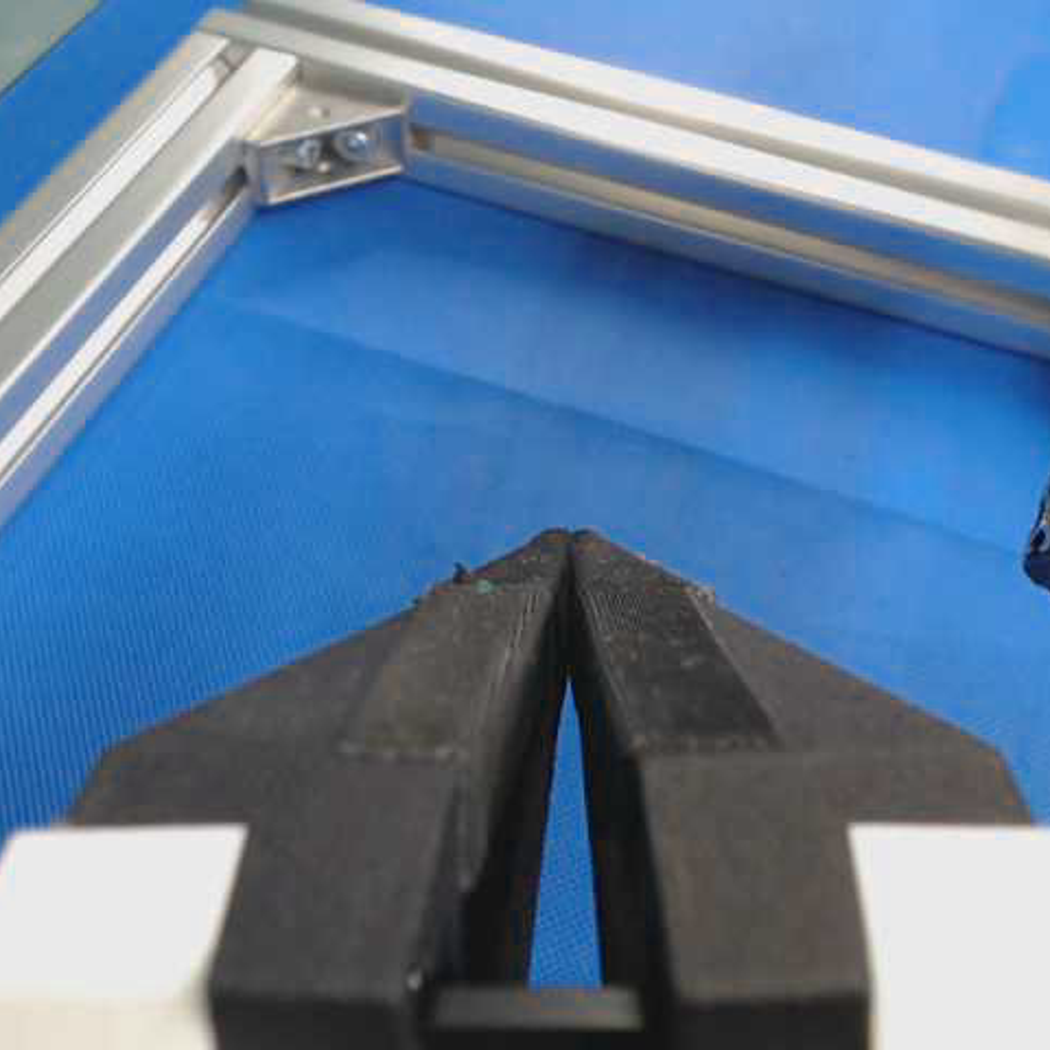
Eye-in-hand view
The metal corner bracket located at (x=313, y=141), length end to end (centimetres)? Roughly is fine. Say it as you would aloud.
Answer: four centimetres
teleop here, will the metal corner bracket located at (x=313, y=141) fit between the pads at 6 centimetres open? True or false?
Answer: true
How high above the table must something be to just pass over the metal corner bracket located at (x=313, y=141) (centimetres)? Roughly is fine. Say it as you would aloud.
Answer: two centimetres
